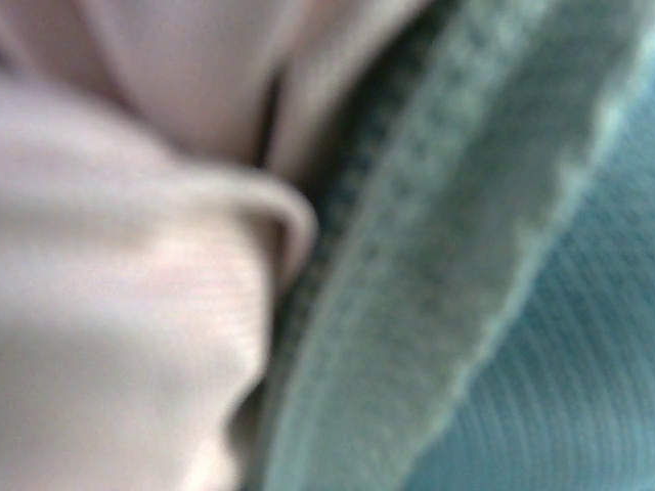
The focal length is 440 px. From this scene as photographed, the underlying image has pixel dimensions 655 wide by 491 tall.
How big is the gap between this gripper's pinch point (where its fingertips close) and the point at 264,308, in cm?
8.8

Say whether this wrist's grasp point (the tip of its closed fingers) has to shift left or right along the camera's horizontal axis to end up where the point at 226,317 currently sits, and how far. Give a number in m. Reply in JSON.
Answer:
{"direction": "left", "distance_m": 0.018}

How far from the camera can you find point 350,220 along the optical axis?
62 millimetres

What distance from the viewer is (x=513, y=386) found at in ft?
0.200

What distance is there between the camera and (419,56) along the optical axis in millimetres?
57

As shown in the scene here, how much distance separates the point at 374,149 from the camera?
60mm

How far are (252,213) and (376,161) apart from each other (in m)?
0.018

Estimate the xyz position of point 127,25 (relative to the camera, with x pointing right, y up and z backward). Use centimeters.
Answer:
(-2.4, 2.7, -5.5)

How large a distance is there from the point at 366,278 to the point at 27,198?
0.140ft

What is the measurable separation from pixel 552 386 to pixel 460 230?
2.6 cm

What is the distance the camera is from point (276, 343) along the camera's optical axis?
6.5 centimetres

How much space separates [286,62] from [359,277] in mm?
30

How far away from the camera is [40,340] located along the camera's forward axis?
0.054 meters

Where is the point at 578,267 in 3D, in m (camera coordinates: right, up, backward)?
(0.035, -0.003, -0.060)

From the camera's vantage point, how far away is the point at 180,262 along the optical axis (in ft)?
0.190

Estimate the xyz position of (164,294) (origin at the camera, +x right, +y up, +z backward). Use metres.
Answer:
(-0.020, -0.006, -0.057)

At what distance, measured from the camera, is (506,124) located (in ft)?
0.196

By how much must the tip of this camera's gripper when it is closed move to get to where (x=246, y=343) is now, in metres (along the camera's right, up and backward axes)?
(-0.015, 0.005, 0.088)

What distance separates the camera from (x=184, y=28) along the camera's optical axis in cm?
5.5

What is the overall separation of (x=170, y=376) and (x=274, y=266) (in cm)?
1.9
